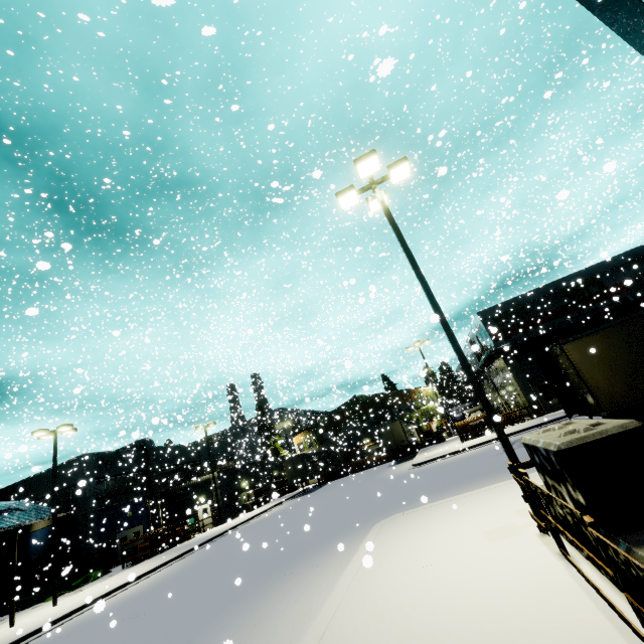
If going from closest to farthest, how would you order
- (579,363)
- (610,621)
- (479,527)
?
(610,621)
(479,527)
(579,363)

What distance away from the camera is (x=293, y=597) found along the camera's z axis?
815 centimetres

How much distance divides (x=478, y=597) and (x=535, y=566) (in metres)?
1.12

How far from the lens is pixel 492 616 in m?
4.30

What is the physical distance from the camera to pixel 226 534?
82.7 ft

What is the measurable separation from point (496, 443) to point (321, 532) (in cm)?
1561

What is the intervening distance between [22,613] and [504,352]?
135ft

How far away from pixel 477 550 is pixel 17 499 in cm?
4335

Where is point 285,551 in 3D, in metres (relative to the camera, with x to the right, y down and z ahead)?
(-1.50, 9.38, 13.14)

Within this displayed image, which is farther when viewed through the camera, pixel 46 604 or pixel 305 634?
pixel 46 604

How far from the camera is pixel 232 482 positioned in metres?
36.0

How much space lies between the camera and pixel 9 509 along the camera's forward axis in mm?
28234

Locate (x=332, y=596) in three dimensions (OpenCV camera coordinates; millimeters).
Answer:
(217, 5625, 6605)

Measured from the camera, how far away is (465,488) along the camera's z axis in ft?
43.2

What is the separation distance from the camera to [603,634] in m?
3.41

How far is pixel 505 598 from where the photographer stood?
15.1ft

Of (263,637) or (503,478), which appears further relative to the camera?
(503,478)

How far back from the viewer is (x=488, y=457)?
1862cm

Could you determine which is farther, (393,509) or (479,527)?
(393,509)

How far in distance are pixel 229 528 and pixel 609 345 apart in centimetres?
2818

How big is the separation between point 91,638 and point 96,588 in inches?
469

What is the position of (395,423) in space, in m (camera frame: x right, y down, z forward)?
(8.01, 10.95, 34.88)

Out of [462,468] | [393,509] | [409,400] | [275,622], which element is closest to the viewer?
[275,622]
